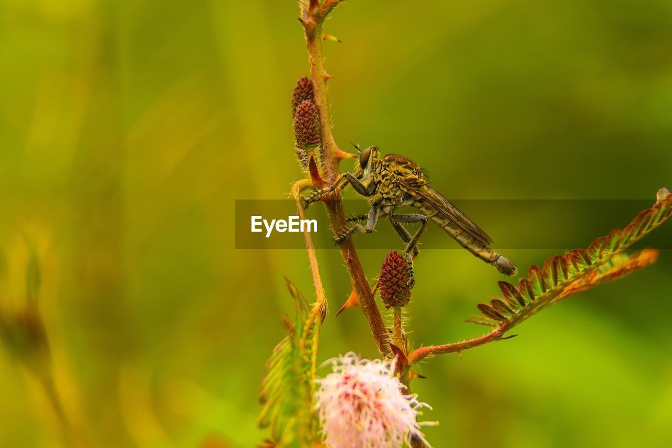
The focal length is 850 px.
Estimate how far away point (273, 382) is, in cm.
8.1
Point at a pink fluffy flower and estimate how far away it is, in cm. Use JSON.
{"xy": [365, 405], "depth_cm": 9.3}
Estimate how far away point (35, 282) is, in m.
0.14
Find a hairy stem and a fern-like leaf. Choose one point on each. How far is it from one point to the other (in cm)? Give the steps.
Hairy stem: pixel (309, 239), depth ≈ 10.2 cm
Fern-like leaf: pixel (292, 376), depth ≈ 8.2 cm
Difference in the image plane ≈ 1.3 cm
Depth difference = 10.2 − 8.2 = 2.0 cm
Distance = √(difference in the image plane² + depth difference²) = √(1.3² + 2.0²) = 2.4 cm
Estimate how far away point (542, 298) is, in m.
0.09
